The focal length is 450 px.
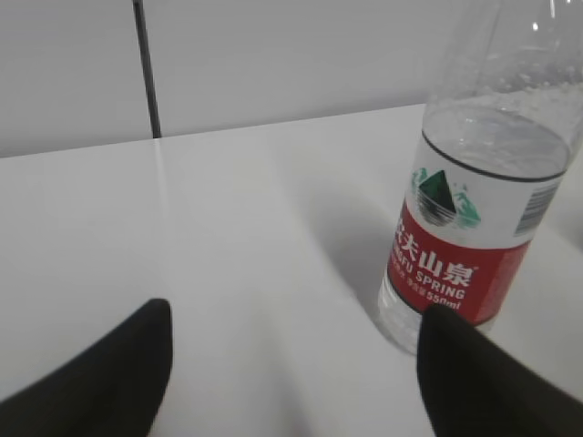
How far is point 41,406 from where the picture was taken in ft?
0.234

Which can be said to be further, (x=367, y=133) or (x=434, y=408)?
(x=367, y=133)

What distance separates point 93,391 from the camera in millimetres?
77

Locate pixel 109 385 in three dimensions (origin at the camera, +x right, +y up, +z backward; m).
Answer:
(-0.033, -0.033, -0.083)

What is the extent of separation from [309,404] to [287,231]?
0.131 metres

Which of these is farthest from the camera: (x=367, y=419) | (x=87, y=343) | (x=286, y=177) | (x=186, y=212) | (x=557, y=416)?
(x=286, y=177)

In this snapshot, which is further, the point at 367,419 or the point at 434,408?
the point at 367,419

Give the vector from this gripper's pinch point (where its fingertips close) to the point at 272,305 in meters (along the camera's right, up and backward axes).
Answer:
(-0.013, -0.028, -0.142)

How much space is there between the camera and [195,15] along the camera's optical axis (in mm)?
380

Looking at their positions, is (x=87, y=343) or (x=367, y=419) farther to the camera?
(x=87, y=343)

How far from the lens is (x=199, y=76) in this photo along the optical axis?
0.411 metres

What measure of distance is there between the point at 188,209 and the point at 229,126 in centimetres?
14.4

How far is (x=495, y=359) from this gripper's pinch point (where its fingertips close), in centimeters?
4.9

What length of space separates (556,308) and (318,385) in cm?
15.5

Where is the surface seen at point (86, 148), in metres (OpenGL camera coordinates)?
(-0.184, 0.049, -0.406)

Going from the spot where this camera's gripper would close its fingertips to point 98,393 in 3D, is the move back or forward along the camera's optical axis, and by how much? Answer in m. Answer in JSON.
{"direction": "back", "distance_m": 0.043}

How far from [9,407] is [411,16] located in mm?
478

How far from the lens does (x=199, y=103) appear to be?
1.400 feet

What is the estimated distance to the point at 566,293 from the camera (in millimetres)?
281

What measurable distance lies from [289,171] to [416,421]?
22.8 cm

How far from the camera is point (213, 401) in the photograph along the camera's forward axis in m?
0.212

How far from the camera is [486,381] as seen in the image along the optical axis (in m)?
0.084

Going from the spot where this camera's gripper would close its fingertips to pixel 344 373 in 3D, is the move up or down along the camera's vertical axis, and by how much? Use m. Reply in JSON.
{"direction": "down", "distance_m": 0.054}

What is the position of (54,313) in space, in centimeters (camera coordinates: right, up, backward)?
(-13.1, -6.1, -25.0)

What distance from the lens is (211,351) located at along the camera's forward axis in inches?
9.21

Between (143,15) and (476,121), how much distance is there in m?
0.298

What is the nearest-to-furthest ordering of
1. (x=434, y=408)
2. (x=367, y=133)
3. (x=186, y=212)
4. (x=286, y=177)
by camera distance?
1. (x=434, y=408)
2. (x=186, y=212)
3. (x=286, y=177)
4. (x=367, y=133)
